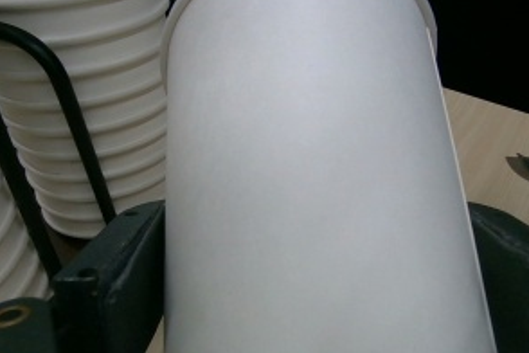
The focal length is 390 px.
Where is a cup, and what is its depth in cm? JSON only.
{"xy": [310, 204], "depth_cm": 6.7}
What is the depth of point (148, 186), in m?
0.20
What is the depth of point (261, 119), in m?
0.07
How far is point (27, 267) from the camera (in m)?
0.16
